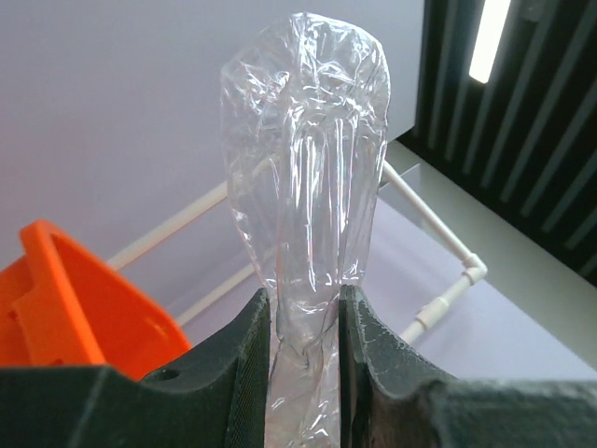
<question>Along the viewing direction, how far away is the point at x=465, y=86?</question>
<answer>Roughly 2218mm</answer>
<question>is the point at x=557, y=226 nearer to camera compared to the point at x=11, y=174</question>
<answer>No</answer>
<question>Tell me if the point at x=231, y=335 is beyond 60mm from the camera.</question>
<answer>Yes</answer>
